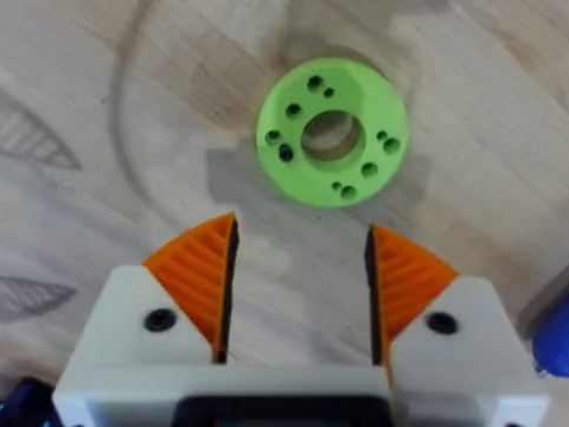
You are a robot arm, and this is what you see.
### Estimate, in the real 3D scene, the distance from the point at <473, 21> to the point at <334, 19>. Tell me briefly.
Looks like 7.8 cm.

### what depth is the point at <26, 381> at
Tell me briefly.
Maybe 35.9 cm.

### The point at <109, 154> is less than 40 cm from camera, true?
yes

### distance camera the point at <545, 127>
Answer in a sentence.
The camera is 27.0 cm from the point at <545, 127>.

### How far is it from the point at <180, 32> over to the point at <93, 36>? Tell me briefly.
Just about 4.8 cm.

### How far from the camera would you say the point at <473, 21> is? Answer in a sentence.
It's roughly 24.0 cm from the lens.

